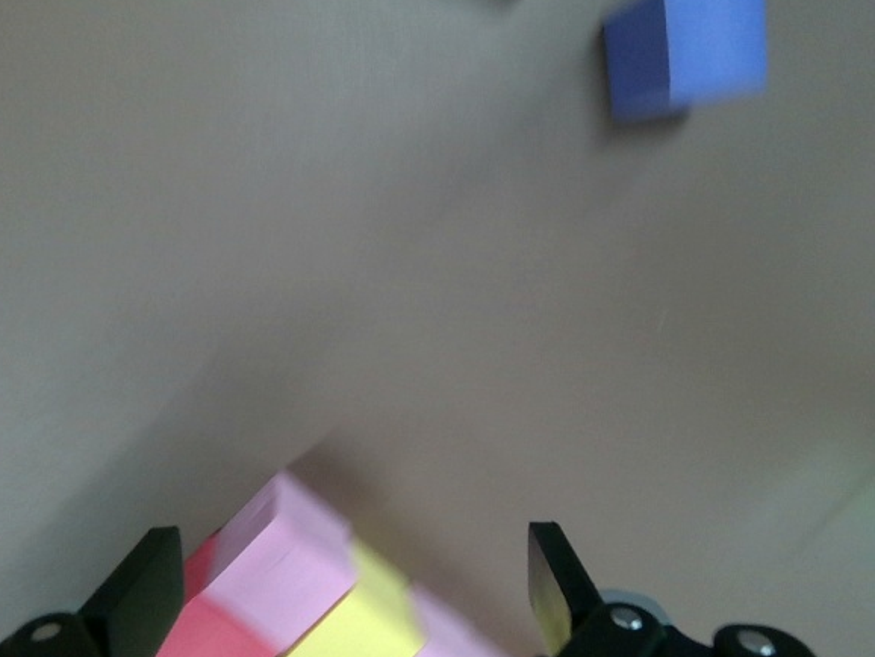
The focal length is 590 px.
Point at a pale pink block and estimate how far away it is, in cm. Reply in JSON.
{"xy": [280, 572], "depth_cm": 32.3}
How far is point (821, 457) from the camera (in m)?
0.453
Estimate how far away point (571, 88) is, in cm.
36.0
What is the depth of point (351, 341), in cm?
36.7
